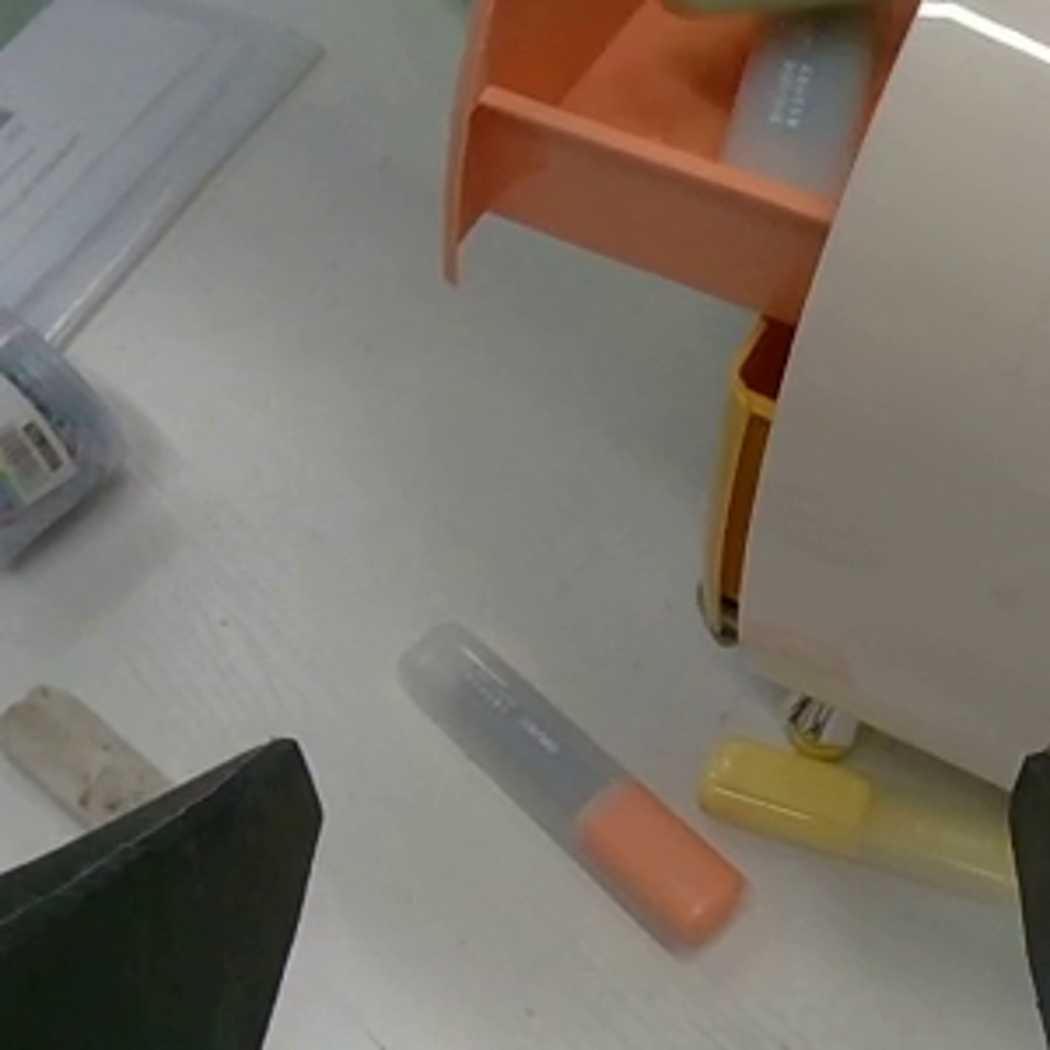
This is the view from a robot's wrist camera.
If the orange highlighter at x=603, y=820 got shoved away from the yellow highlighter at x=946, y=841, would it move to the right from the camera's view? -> no
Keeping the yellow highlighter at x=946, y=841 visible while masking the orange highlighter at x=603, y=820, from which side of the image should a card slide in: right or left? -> left
